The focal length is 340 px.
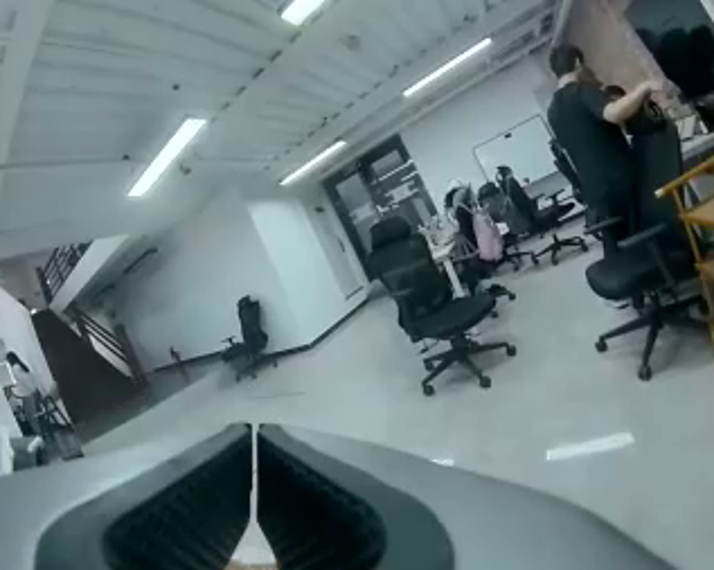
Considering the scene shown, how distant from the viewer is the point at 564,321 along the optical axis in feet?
7.923

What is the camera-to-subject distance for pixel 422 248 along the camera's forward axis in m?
2.591

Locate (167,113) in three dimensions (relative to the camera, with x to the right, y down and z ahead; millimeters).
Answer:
(-1592, -1525, 2450)

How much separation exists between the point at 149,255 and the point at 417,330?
4312mm

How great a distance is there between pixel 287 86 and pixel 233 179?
1.752 m

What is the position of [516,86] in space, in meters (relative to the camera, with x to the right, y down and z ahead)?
(2.431, -2.750, 4.504)

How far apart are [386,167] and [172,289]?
3736mm

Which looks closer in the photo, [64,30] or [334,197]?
[64,30]

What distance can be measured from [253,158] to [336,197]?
1372 millimetres

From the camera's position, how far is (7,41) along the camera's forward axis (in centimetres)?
92.5

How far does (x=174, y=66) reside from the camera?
197.4 centimetres

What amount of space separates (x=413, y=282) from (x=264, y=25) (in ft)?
7.261

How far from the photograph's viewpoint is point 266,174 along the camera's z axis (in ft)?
15.881

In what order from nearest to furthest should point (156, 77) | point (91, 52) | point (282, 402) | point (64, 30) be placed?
1. point (64, 30)
2. point (91, 52)
3. point (156, 77)
4. point (282, 402)

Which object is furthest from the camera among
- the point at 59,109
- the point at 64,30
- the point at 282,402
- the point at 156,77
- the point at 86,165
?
the point at 282,402

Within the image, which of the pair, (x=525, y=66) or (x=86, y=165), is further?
(x=525, y=66)

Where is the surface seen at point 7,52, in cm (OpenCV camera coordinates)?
(-173.6, -124.5, 93.5)

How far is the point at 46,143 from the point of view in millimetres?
1785

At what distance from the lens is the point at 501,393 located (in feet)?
6.410

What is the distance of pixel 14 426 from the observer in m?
2.025

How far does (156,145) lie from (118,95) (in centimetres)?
93.0

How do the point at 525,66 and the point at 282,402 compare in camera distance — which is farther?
the point at 525,66

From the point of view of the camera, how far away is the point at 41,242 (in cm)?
269.8
